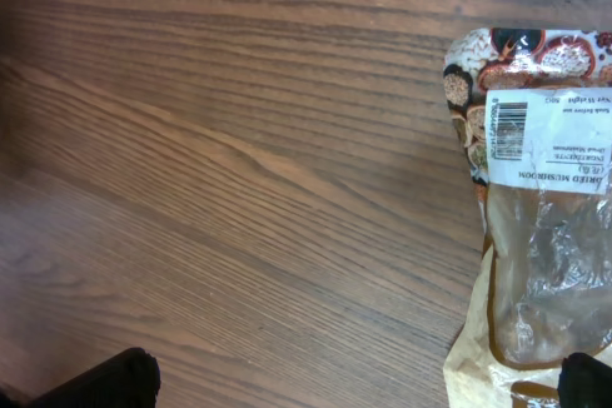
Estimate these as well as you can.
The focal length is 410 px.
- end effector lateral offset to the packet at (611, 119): 3.5 inches right
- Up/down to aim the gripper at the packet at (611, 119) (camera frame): up
